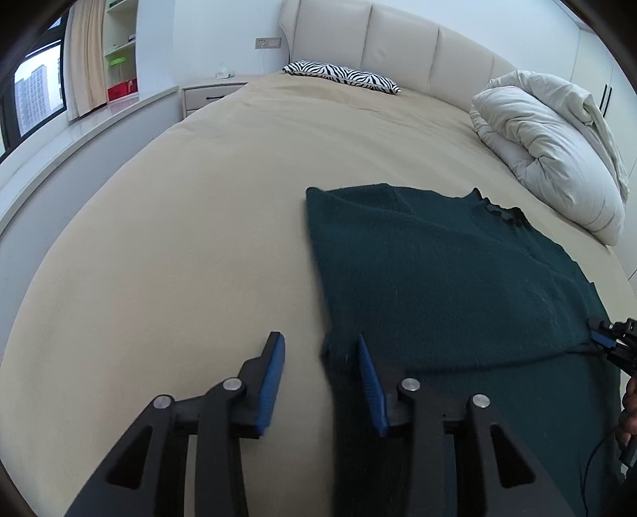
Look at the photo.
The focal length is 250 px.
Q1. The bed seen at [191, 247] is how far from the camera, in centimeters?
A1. 15.3cm

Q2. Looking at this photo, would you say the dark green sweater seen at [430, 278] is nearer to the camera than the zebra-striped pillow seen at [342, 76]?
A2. yes

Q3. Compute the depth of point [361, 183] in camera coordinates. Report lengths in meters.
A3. 0.234m

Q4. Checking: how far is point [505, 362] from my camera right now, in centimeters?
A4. 12.3cm

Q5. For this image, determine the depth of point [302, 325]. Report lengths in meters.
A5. 0.131m

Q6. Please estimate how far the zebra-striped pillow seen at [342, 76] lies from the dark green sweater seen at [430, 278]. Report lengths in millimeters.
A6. 1186mm

